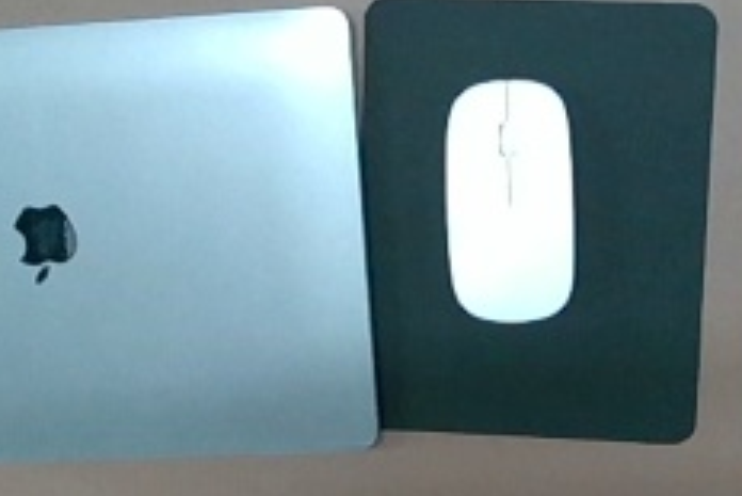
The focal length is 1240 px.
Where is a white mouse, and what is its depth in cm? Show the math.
Position in the image: (506, 132)
Edges: (504, 80), (514, 320)
Apparent size = √((514 - 504)² + (320 - 80)²) = 240 px
Real size ≈ 11.3 cm
Distance from the camera = focal length · real size / apparent size = 1240 · 11.3 / 240 = 58.4 cm
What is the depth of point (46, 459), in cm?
61.5
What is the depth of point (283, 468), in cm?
61.2
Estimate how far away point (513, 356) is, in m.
0.594
